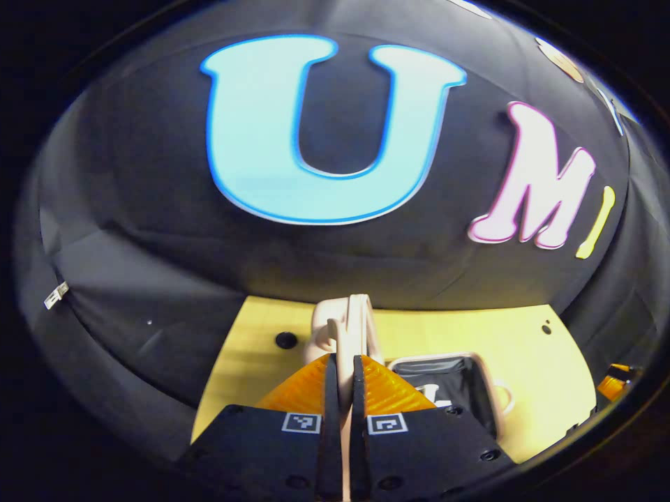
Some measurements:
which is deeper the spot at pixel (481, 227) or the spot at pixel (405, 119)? the spot at pixel (481, 227)
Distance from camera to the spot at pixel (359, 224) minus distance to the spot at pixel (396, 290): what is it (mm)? -128 mm
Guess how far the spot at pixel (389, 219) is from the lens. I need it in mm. 320 mm
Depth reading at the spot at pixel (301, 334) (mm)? 515 mm
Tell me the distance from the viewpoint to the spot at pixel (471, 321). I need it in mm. 568 mm
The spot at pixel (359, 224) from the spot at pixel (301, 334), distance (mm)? 358 mm
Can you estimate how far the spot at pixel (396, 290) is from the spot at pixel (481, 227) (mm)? 228 mm
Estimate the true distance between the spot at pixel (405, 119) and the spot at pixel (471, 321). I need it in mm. 650 mm
